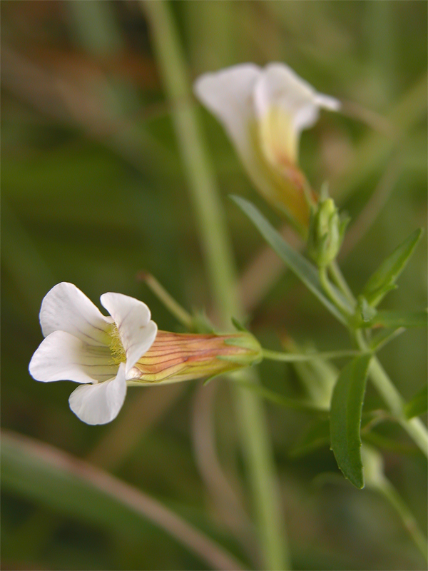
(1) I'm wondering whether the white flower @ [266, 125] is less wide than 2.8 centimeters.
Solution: Yes
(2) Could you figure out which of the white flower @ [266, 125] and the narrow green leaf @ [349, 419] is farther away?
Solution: The white flower
